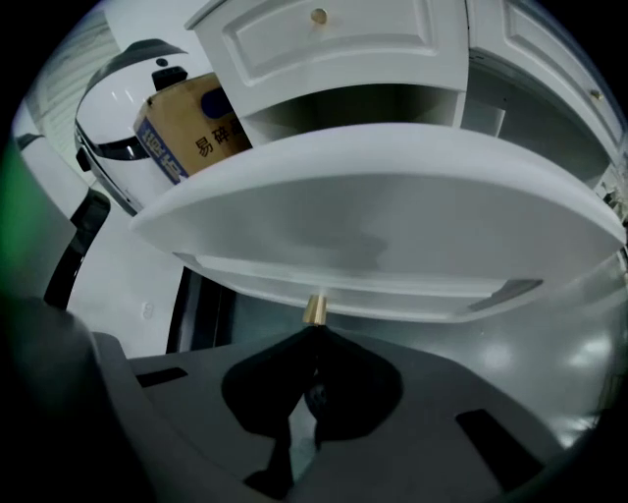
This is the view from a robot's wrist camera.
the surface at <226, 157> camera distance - 308 mm
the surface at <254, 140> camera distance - 246 mm
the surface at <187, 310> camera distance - 393 mm
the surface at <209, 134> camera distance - 244 mm
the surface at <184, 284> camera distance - 439 mm
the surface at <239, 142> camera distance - 325 mm
